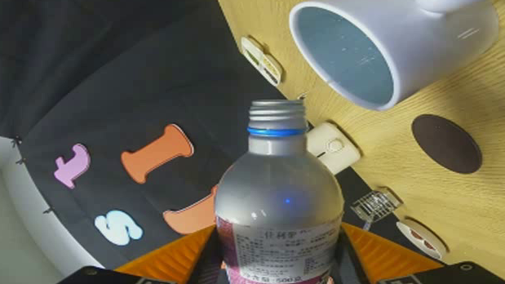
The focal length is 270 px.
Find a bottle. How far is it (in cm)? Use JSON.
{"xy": [280, 196], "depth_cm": 10.6}
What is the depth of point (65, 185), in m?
0.983
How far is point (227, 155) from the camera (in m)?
1.015
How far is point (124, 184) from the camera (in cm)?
99.3
